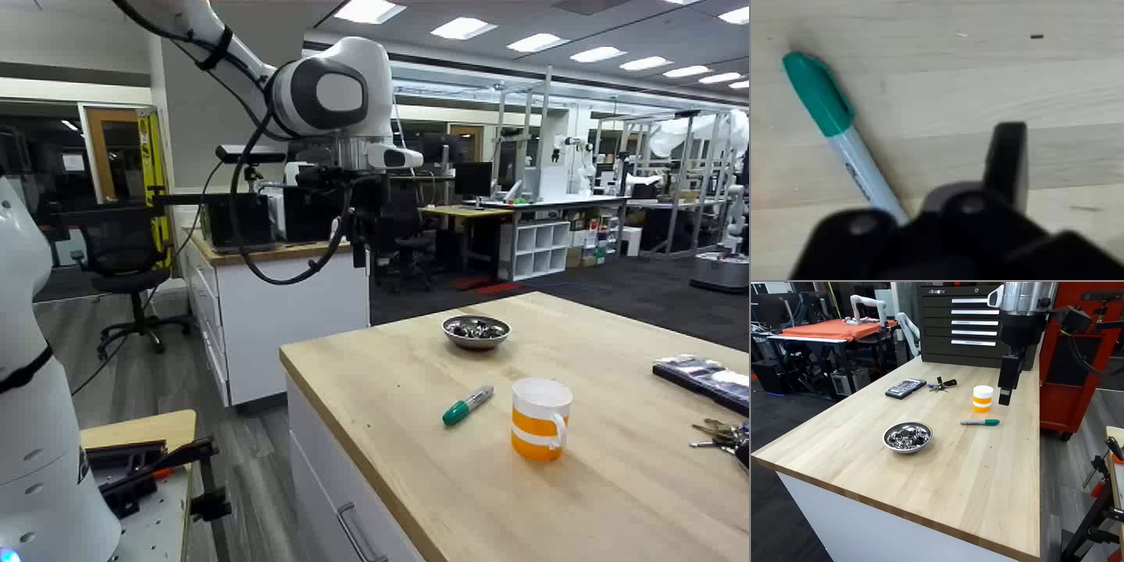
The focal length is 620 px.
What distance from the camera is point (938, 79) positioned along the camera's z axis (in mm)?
370

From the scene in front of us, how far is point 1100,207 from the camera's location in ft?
1.280

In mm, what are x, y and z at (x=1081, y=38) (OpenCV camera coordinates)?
(81, -58, 342)

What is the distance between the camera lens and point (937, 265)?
11.7 cm

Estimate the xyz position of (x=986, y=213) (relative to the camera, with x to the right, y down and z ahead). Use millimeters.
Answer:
(9, 13, 115)

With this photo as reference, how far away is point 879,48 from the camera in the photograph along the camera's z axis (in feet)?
1.211

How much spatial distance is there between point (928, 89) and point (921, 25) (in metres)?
0.039

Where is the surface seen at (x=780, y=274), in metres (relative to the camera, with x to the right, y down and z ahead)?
(-0.100, 0.088, 0.456)

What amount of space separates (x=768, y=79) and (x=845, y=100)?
47 mm

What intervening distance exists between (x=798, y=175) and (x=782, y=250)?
59 millimetres

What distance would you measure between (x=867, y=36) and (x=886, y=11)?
0.064ft

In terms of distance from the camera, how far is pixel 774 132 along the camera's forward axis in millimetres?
407

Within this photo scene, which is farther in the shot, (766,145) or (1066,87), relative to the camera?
(766,145)

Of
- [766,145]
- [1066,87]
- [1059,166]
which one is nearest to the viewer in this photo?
[1066,87]

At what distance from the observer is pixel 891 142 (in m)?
0.396

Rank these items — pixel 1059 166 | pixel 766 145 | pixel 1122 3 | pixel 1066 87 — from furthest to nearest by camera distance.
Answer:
1. pixel 766 145
2. pixel 1059 166
3. pixel 1066 87
4. pixel 1122 3

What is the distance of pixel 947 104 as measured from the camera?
377mm

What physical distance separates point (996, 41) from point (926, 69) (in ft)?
0.147

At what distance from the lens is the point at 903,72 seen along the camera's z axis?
0.373 meters

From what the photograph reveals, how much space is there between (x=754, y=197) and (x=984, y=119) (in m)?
0.157

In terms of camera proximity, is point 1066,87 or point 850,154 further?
point 850,154

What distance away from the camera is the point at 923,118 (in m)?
0.384
